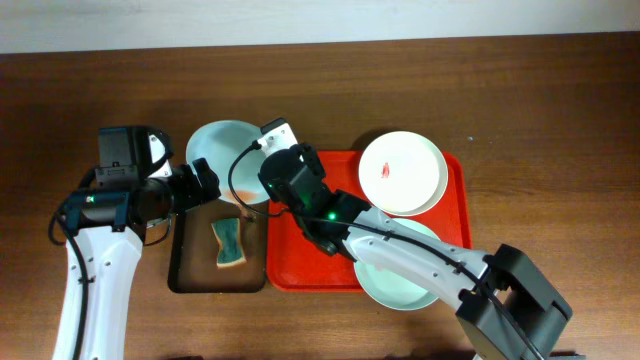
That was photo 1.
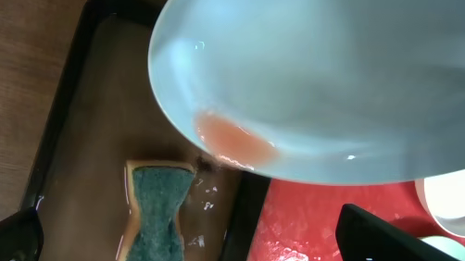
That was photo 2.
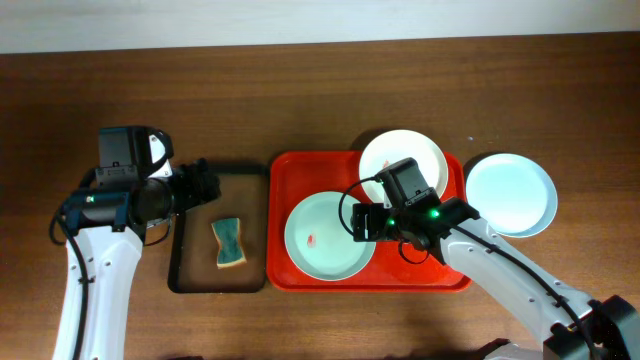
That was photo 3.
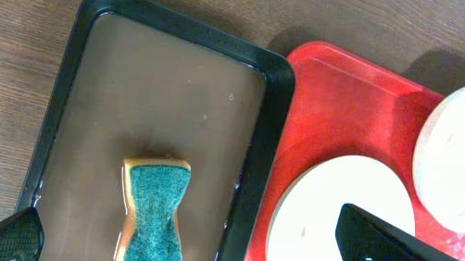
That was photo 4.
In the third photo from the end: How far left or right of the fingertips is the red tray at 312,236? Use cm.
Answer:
The off-center distance of the red tray at 312,236 from the gripper centerline is 13.0cm right.
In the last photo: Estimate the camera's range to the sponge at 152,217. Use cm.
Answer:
The sponge at 152,217 has a depth from the camera of 24.3cm.
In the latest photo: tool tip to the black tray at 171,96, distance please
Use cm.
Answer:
The gap between the jaw tips and the black tray at 171,96 is about 18.6cm.
